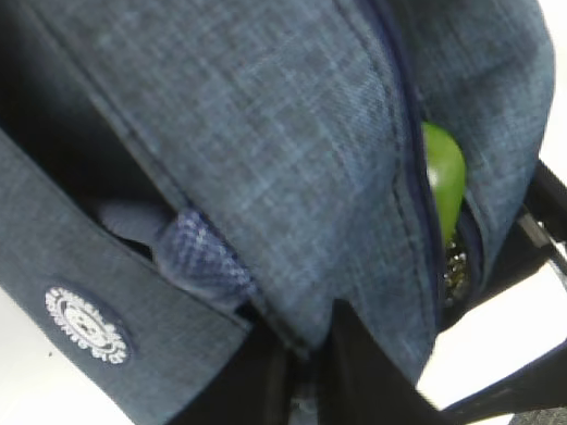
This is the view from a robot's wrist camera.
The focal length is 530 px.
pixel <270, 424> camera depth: 7.5 centimeters
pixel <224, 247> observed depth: 8.9 centimeters
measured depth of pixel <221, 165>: 8.8 centimeters
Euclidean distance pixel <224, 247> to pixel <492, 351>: 25.1 centimeters
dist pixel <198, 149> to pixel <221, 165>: 0.5 centimeters
